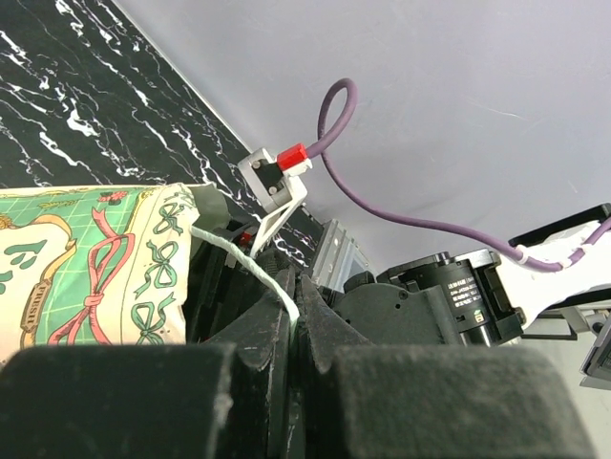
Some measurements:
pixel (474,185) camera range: 27 inches
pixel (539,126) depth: 23 inches
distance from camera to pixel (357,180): 30 inches
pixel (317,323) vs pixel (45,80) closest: pixel (317,323)
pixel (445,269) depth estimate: 10 inches
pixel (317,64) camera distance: 25 inches
